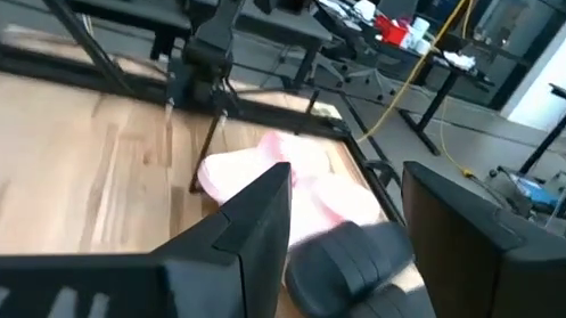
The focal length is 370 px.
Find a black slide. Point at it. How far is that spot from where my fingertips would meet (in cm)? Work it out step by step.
Where the fingertips would meet: at (353, 176), depth ≈ 10.9 cm
Black slide: at (344, 262), depth ≈ 44.4 cm
Ahead = object depth - fingertip depth = 44.4 - 10.9 = 33.5 cm
Right of the fingertips ≈ 2.2 cm
Down from the fingertips ≈ 16.1 cm
Distance = sqrt(ahead^2 + right^2 + down^2) = sqrt(33.5^2 + 2.2^2 + 16.1^2) = 37.2 cm
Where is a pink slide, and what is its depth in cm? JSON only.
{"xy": [330, 202], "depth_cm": 54.0}
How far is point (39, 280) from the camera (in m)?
0.035
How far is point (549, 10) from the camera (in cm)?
509.1
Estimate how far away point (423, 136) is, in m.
3.623
